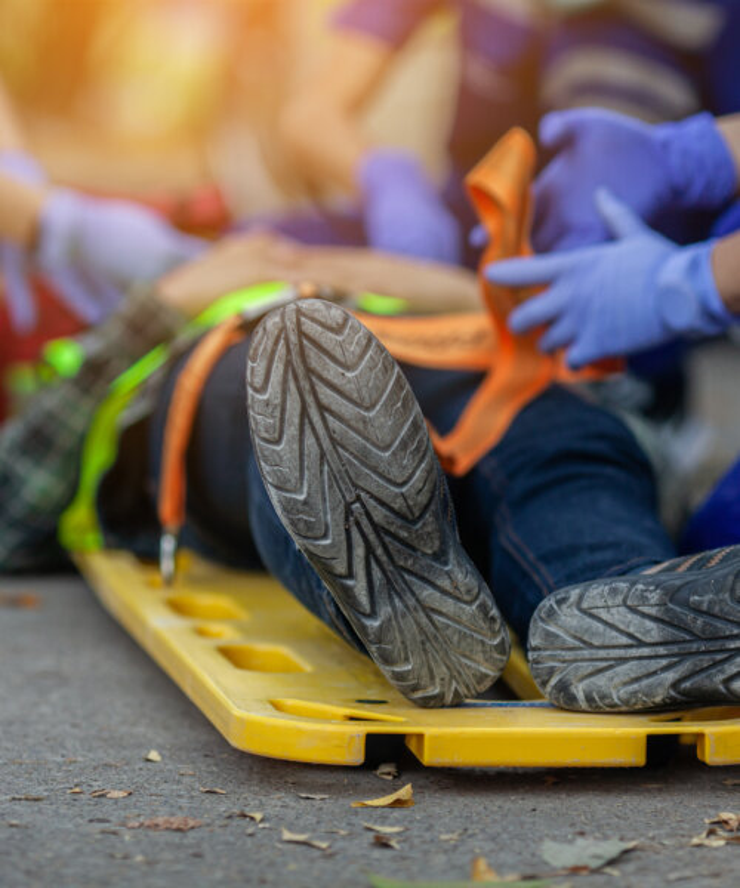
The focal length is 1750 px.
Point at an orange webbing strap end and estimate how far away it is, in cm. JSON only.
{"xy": [512, 351], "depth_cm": 154.4}
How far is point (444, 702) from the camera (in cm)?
126.1
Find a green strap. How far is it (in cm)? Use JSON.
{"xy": [128, 388], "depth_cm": 179.8}
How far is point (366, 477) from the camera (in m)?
1.199
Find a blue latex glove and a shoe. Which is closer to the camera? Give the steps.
Blue latex glove: at (616, 292), depth ≈ 151.5 cm
Shoe: at (369, 500), depth ≈ 119.8 cm
Compare the depths: 119.8 < 151.5
Closer to the camera: shoe
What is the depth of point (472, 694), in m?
1.262
